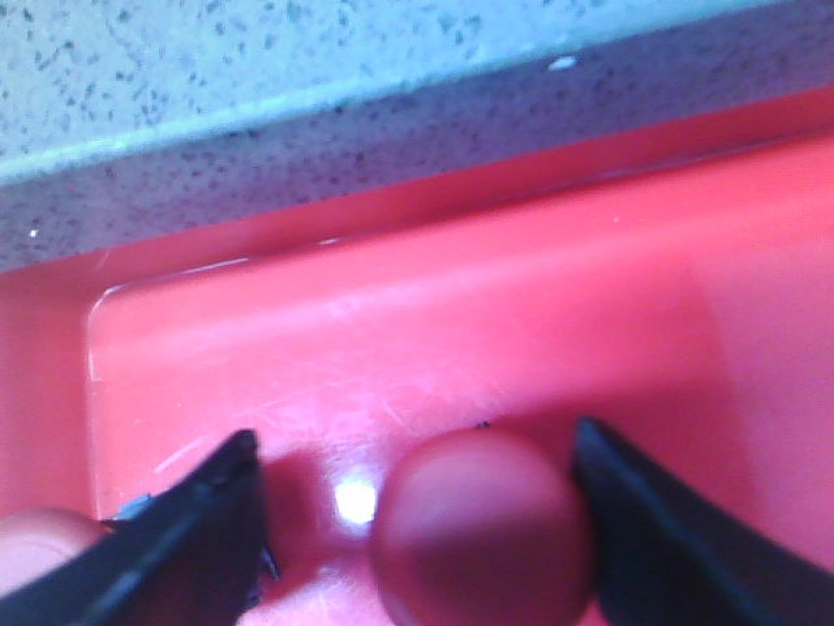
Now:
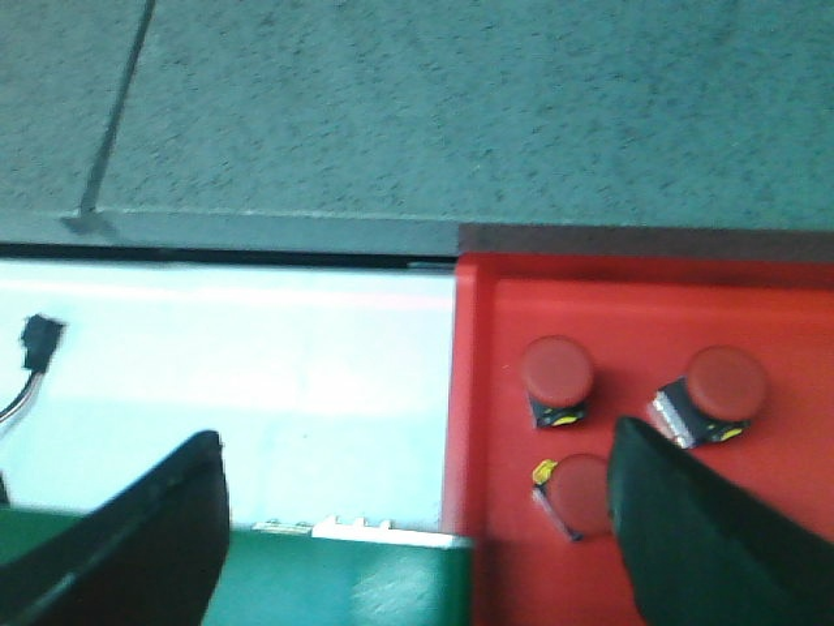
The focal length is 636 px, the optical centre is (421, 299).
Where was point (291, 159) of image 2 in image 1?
out of view
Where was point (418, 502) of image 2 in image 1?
out of view
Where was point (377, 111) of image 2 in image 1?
out of view
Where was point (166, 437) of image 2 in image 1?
out of view
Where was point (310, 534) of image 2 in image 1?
out of view
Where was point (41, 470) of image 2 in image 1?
out of view
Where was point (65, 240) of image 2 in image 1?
out of view
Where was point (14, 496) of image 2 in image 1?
out of view
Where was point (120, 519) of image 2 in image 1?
on the gripper
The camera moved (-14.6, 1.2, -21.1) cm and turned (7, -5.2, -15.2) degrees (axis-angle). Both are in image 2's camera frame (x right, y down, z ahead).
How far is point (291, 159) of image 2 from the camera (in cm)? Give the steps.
Same point in image 1: out of view, so can't triangulate
Depth by eye ≈ 37.4 cm
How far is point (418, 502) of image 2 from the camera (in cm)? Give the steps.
Same point in image 1: out of view, so can't triangulate
Depth by eye ≈ 38.1 cm
